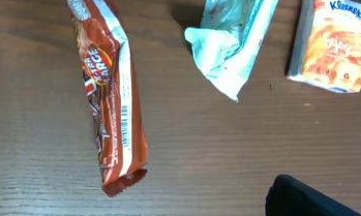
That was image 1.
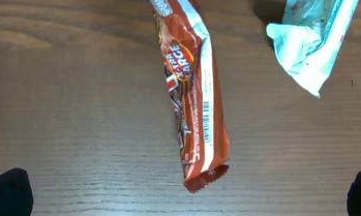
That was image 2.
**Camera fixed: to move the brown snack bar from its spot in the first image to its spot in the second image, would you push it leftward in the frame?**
No.

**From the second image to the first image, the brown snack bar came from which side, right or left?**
Right.

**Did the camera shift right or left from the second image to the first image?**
Right.

